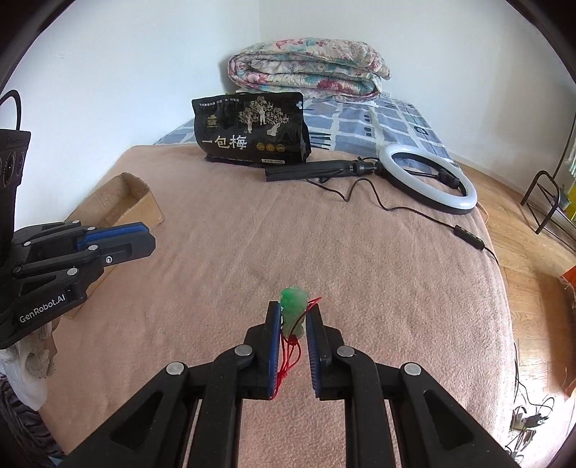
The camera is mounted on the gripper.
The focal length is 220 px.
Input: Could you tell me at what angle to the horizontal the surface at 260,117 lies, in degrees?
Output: 89°
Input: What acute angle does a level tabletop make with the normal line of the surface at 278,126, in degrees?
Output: 21°
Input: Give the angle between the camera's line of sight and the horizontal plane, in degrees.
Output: 47°
